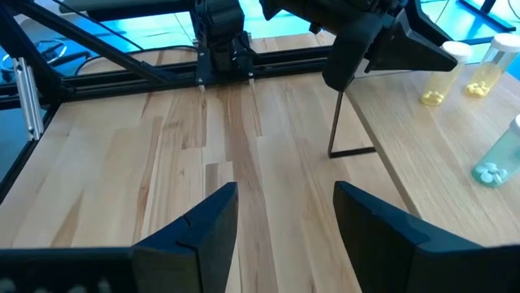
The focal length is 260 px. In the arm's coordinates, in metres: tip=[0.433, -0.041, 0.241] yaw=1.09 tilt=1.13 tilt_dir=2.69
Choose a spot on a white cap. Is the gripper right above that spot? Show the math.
White cap: pixel (457, 49)
Where the gripper would land: below the picture
Offset right in the picture ~ 0.181 m
Offset up in the picture ~ 0.190 m
Picture right, in the arm's axes = (cos(yaw), sin(yaw)) = (cos(1.09), sin(1.09)) = (0.462, 0.887)
Picture up, in the arm's axes = (-sin(yaw), cos(yaw)) = (-0.887, 0.462)
Move = offset right * picture right + offset up * picture up = 0.181 * (0.462, 0.887) + 0.190 * (-0.887, 0.462) = (-0.085, 0.248) m
Target = tip + move = (0.433, -0.041) + (-0.085, 0.248) = (0.348, 0.207) m
Distance to move = sqrt((-0.085)**2 + 0.248**2) = 0.262 m
Lined up (within 0.02 m)? 0.262 >= 0.02, so no
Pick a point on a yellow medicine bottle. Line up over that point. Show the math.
Yellow medicine bottle: pixel (504, 49)
Where the gripper would land: below the picture
Offset right in the picture ~ 0.216 m
Offset up in the picture ~ 0.178 m
Picture right, in the arm's axes = (cos(yaw), sin(yaw)) = (cos(1.09), sin(1.09)) = (0.462, 0.887)
Picture up, in the arm's axes = (-sin(yaw), cos(yaw)) = (-0.887, 0.462)
Move = offset right * picture right + offset up * picture up = 0.216 * (0.462, 0.887) + 0.178 * (-0.887, 0.462) = (-0.058, 0.274) m
Target = tip + move = (0.433, -0.041) + (-0.058, 0.274) = (0.375, 0.233) m
Distance to move = sqrt((-0.058)**2 + 0.274**2) = 0.280 m
Lined up already (within 0.02 m)? 0.280 >= 0.02, so no
